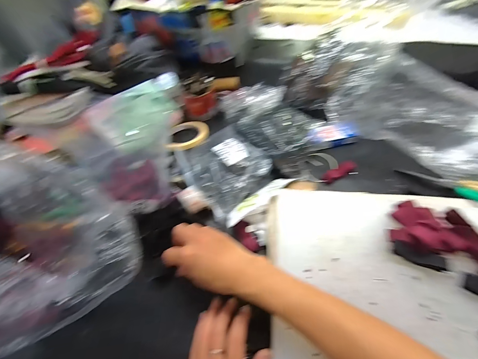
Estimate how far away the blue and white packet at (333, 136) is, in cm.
42.9
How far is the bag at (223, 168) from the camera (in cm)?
39.3
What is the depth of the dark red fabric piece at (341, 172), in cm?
40.9
